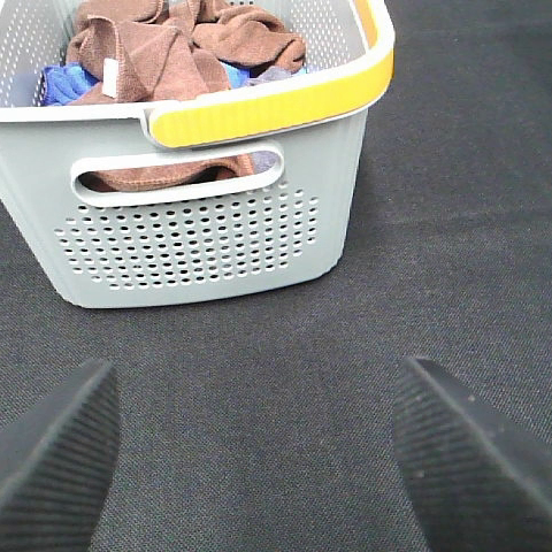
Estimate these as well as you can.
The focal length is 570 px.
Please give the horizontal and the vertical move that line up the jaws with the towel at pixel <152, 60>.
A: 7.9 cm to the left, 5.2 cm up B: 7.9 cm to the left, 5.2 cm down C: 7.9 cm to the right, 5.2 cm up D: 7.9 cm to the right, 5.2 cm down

A

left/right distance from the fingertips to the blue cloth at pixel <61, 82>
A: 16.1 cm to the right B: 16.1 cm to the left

B

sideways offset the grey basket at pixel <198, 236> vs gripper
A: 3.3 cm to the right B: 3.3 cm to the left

B

